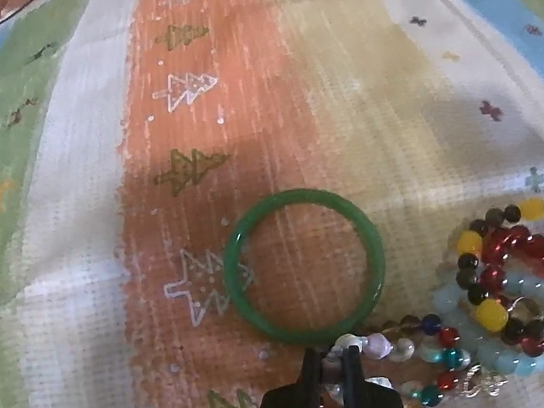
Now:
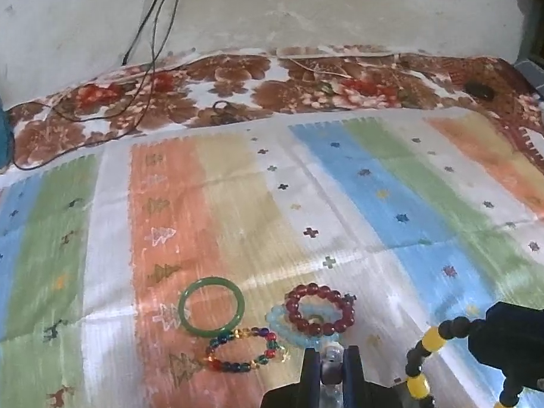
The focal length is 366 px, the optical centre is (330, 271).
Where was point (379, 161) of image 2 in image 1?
[540, 20]
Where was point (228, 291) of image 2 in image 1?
[343, 222]
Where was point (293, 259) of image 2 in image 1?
[473, 160]
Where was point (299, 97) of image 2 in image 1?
out of view
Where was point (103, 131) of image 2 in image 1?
out of view
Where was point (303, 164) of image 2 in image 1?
out of view
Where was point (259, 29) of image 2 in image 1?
out of view
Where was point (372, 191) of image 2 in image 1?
out of view
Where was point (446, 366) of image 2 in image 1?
out of view
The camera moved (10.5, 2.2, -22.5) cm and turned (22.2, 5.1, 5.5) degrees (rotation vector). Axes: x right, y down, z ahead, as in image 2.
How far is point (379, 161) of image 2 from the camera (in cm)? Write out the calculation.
Match in image 1: (540, 20)
Lens distortion: too large to triangulate
Depth ≈ 63.9 cm
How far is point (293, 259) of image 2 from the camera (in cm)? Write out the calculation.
Match in image 1: (473, 160)
Lens distortion: too large to triangulate
Depth ≈ 43.6 cm
